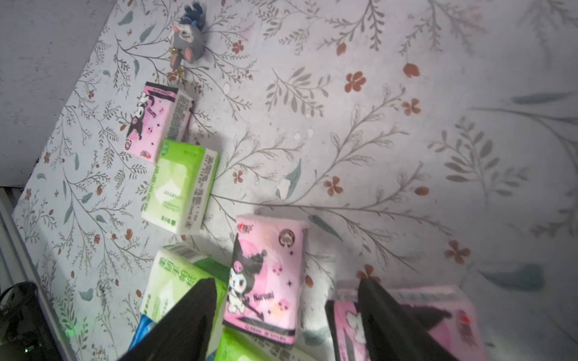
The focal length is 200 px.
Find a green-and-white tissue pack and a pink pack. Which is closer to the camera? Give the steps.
Green-and-white tissue pack: at (183, 176), depth ≈ 17.2 cm
Pink pack: at (262, 309), depth ≈ 13.3 cm
Depths: 13.3 < 17.2
Closer: pink pack
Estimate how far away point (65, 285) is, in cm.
25.4
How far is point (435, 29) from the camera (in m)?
0.146
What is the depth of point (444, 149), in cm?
13.3
